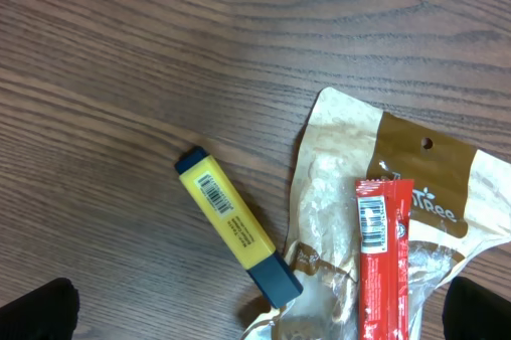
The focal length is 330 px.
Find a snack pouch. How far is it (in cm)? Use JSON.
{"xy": [362, 144], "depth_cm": 20.5}
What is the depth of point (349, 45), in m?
0.207
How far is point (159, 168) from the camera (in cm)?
22.0
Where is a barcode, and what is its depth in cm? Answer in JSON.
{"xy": [373, 220], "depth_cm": 18.7}
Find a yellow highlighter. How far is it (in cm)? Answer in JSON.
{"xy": [203, 177], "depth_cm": 20.6}
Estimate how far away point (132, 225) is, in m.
0.227
